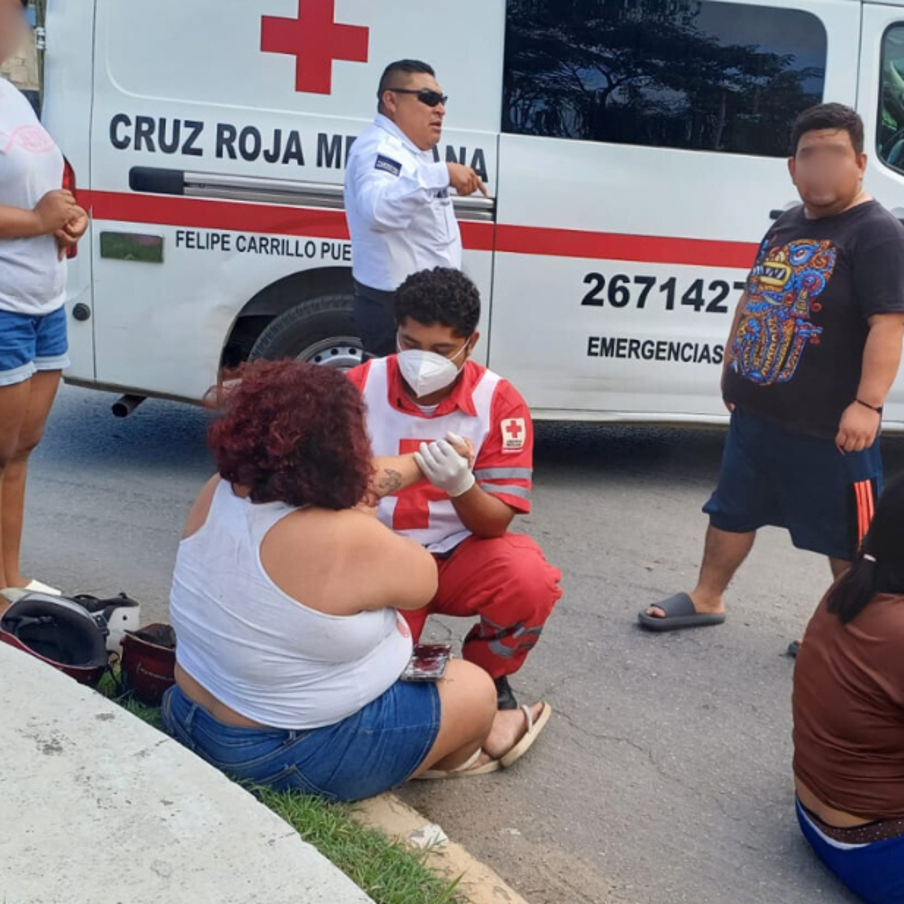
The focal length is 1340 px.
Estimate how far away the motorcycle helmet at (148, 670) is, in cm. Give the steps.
Opposite edges: (151, 623), (151, 707)
Actual span ≈ 20.8 cm
Span in pixels = 707 - 623 = 84 px
Distance = focal length * actual span / span in pixels = 1340 * 20.8 / 84 = 331.8 cm
